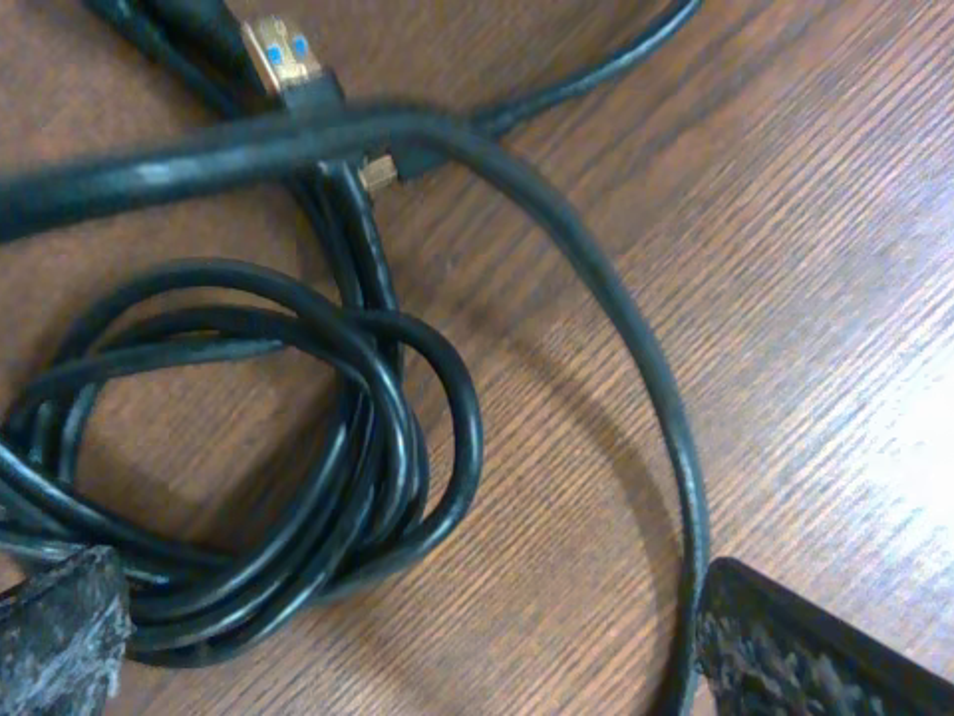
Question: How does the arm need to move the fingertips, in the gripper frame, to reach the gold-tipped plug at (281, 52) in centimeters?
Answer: left 3.0, up 7.1, forward 8.4

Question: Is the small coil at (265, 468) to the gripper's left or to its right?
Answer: left

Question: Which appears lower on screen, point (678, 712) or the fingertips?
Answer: point (678, 712)

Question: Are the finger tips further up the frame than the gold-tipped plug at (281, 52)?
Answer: no

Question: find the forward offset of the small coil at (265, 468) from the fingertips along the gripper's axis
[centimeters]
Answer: 5.4

